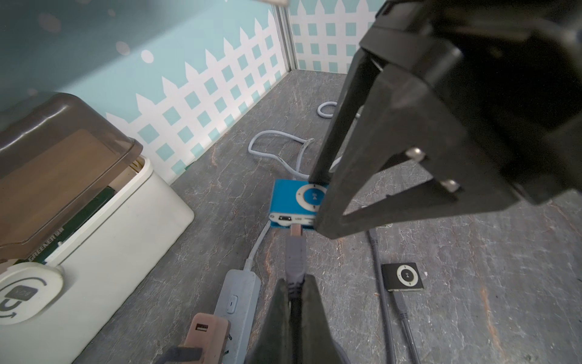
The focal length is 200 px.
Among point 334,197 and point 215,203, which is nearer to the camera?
point 334,197

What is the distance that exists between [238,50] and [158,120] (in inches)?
10.74

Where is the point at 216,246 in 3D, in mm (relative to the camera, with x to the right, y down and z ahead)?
(-127, 108, 335)

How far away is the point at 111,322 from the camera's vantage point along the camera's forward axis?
0.29 meters

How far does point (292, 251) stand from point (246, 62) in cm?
60.3

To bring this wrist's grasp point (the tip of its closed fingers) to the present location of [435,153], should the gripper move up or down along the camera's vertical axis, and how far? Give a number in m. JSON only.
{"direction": "up", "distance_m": 0.057}

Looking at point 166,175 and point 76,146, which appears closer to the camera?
point 76,146

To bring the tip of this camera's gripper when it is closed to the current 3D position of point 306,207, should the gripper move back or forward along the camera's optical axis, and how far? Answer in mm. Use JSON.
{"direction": "forward", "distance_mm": 22}

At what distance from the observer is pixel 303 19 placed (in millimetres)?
602

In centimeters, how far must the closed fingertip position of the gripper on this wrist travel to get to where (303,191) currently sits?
5.2

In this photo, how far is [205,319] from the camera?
0.20 metres

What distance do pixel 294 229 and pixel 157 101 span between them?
0.46 meters

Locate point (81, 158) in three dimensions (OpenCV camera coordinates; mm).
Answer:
(-231, -18, 221)

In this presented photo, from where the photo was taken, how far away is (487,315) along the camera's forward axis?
0.714 ft

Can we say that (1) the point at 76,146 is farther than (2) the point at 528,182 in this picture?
Yes

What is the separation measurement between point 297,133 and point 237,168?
15.3 cm

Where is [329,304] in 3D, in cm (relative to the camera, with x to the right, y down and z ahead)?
(4.4, 15.0, 25.4)

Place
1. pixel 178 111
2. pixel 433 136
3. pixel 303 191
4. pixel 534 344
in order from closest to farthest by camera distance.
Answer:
pixel 433 136 < pixel 303 191 < pixel 534 344 < pixel 178 111

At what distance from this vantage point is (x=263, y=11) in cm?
57.4

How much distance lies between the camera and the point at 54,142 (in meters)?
0.20

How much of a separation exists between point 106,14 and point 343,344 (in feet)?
1.87

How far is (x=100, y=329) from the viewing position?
291 millimetres

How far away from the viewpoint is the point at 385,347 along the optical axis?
22.0 centimetres

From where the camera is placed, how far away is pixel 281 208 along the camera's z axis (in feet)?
0.38

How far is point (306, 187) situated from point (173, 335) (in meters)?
0.29

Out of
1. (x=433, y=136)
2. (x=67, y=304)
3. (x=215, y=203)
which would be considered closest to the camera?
(x=433, y=136)

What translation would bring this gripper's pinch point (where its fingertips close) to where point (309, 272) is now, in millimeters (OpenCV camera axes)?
(21, 74, 186)
